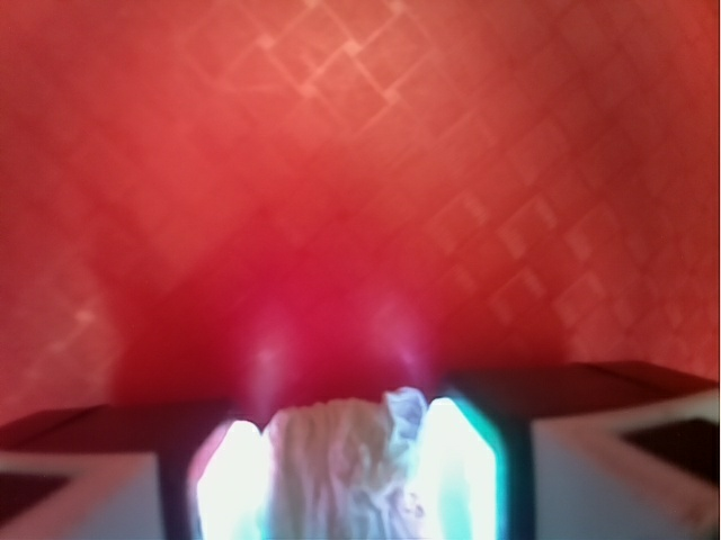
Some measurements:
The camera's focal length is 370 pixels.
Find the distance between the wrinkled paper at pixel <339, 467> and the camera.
The wrinkled paper at pixel <339, 467> sits about 2.5 inches away.
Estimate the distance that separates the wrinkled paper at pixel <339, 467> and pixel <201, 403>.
Best guess: 1.0 inches.
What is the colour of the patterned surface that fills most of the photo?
The patterned surface is red.
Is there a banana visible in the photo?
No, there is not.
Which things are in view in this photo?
A patterned surface, a crumpled object and the parts of a gripper are in view.
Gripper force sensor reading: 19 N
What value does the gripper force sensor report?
19 N
